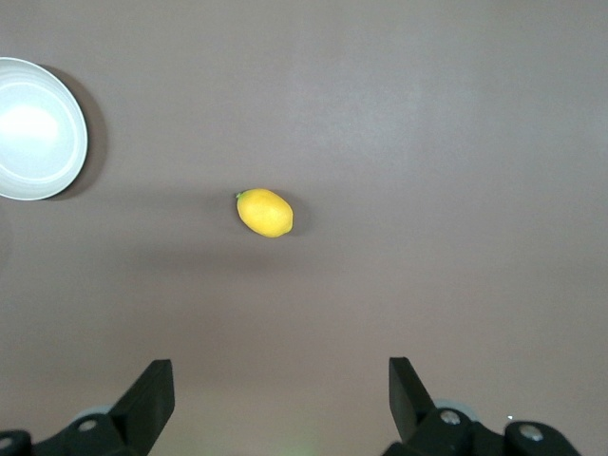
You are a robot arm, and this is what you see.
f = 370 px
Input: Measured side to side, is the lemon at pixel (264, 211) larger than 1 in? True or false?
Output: True.
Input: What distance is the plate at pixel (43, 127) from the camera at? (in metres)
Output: 0.546
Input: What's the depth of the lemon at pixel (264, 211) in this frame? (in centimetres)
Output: 52.2
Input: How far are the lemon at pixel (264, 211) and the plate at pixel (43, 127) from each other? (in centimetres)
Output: 35.9
